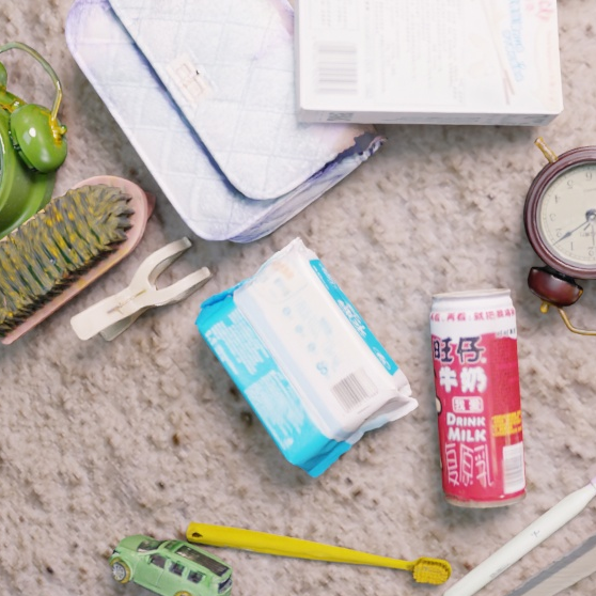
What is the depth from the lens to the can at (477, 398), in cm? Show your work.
Edge pixels: (470, 290), (484, 508)
True size across the line of sight ≈ 13.8 cm
Size in pixels = sqrt((484 - 470)^2 + (508 - 290)^2) = 218 px
Focal length ≈ 980 px
Depth = focal length * true size / size in pixels = 980 * 13.8 / 218 = 62.0 cm
